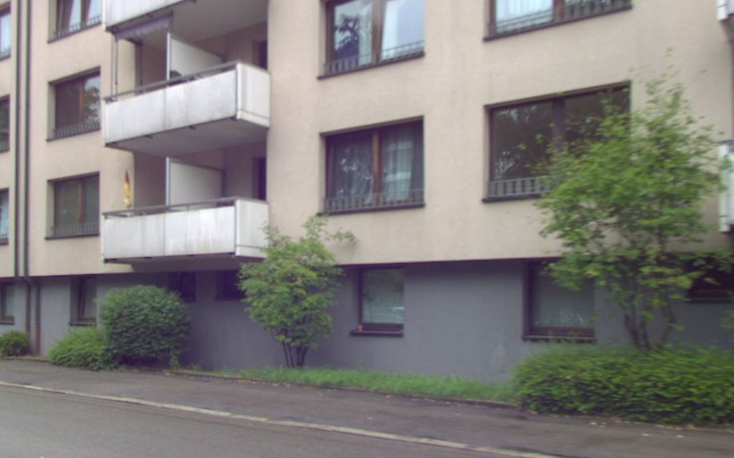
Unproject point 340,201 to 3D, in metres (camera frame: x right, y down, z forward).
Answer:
(-0.57, -0.55, 15.31)

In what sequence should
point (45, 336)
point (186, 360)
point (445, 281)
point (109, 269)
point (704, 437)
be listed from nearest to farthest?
point (704, 437) → point (445, 281) → point (186, 360) → point (109, 269) → point (45, 336)

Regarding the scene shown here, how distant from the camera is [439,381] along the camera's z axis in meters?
12.4

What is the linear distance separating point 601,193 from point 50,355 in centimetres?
1370

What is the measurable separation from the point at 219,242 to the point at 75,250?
6272 millimetres

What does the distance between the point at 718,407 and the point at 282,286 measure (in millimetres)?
7308

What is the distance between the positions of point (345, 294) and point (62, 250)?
29.9 feet

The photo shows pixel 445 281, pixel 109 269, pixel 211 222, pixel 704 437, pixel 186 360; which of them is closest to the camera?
pixel 704 437

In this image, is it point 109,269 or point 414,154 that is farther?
point 109,269

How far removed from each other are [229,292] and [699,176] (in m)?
10.3

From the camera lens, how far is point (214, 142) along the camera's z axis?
17032mm

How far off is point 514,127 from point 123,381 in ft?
31.4

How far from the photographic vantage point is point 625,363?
10394 mm

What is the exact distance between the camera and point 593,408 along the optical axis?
1041 centimetres

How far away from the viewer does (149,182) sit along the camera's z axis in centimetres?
1841

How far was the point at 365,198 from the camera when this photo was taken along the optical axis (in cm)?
1493

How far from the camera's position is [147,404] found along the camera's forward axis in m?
11.5

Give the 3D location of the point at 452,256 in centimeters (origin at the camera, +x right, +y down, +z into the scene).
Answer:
(149, 48, 1336)

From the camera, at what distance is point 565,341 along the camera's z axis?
497 inches

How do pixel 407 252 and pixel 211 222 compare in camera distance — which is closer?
pixel 407 252

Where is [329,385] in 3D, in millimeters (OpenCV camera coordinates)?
(-690, 2742, 13035)

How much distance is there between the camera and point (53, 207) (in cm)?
2007

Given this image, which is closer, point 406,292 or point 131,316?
point 406,292
